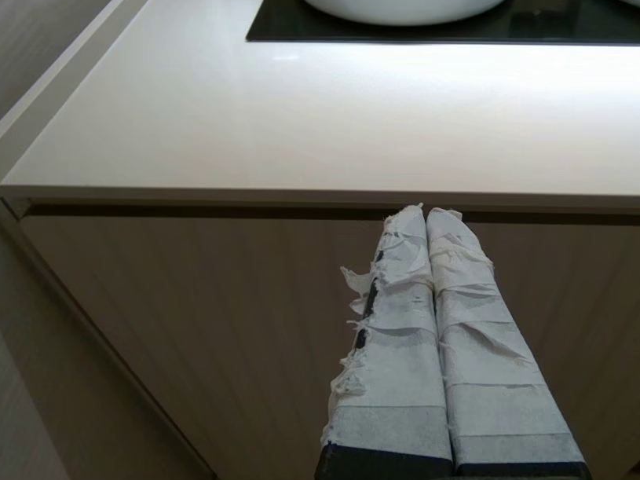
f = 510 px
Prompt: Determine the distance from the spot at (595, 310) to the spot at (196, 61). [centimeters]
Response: 55.3 cm

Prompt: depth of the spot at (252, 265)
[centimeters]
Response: 54.9 cm

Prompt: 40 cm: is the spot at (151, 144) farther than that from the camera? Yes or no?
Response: yes

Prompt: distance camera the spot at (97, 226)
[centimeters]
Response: 53.5 cm

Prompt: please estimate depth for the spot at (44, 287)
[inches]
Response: 26.9 in

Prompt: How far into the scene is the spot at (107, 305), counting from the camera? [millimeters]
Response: 651 mm

